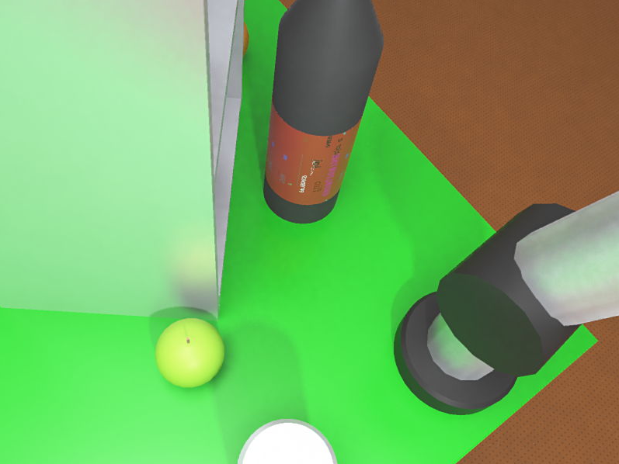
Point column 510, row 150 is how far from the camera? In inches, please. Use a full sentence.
The distance from the camera to point column 510, row 150 comes out to 69.2 in.
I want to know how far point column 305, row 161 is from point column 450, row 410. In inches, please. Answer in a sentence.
The vector from point column 305, row 161 to point column 450, row 410 has a length of 10.9 in.
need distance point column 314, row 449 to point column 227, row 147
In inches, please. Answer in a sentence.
The distance from point column 314, row 449 to point column 227, row 147 is 14.8 in.
